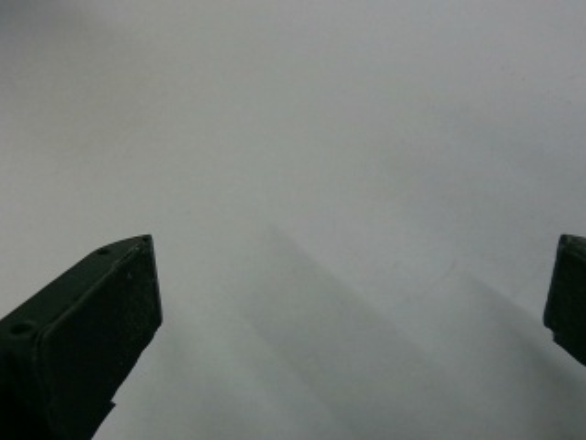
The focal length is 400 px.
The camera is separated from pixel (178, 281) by 0.137 metres.
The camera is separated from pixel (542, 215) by 0.122 metres.
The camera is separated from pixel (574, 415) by 0.095 metres.
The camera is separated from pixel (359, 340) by 0.115 metres.
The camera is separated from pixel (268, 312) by 0.125 metres.
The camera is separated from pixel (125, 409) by 0.119 metres.
